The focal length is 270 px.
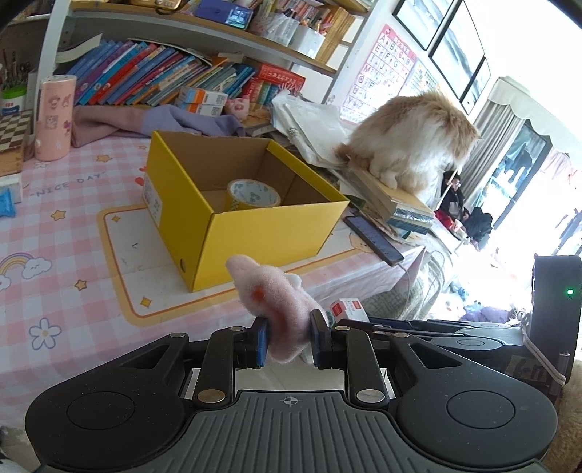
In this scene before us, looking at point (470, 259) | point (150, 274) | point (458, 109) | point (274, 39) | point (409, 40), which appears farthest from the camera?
point (470, 259)

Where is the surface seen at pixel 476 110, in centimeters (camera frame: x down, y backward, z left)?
(-176.0, -248.0, -230.1)

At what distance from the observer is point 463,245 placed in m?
2.235

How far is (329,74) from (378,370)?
106.1 centimetres

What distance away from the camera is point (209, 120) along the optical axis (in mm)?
703

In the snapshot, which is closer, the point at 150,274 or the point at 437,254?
the point at 150,274

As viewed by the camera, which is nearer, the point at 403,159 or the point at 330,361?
the point at 330,361

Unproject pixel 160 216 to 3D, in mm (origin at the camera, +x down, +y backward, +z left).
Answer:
(-47, -338, 179)

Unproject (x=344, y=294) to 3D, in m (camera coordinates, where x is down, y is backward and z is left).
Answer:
(0.089, -0.547, -0.107)

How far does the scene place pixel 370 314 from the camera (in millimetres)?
991

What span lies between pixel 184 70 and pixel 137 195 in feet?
1.616

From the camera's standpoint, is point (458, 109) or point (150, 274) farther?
point (458, 109)

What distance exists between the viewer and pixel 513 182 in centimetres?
282.6

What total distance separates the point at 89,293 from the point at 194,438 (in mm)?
281

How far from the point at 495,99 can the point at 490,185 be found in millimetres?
1275

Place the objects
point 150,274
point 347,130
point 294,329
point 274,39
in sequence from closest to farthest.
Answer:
1. point 294,329
2. point 150,274
3. point 274,39
4. point 347,130

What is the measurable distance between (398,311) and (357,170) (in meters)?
0.517

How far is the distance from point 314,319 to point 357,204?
0.641 meters

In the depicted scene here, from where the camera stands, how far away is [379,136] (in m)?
0.614

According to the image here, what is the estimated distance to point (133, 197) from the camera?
38.4 centimetres

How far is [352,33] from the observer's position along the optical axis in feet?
2.597

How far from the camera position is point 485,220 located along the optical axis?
8.671 ft

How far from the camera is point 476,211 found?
2721 millimetres
